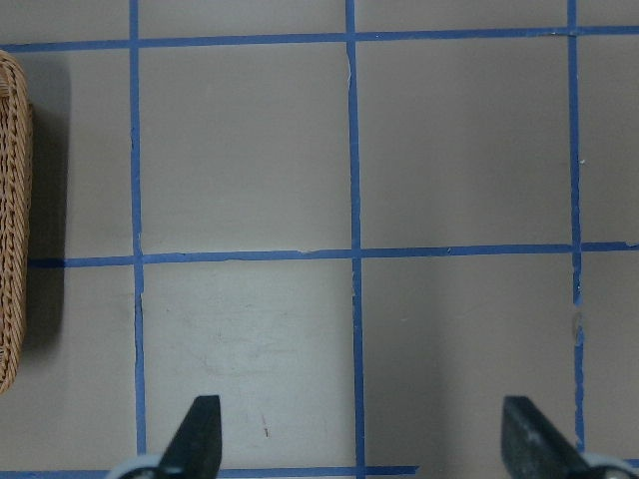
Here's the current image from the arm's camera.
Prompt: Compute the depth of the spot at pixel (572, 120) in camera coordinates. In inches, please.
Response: 19.9 in

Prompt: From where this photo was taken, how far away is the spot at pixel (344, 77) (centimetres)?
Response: 50.6 cm

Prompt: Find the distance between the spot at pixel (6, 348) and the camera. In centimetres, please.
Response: 45.4 cm

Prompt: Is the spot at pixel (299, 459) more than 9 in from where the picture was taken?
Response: yes

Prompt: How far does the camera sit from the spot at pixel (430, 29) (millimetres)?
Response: 506 mm

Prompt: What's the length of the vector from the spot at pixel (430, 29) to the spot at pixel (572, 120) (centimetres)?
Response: 18.4 cm

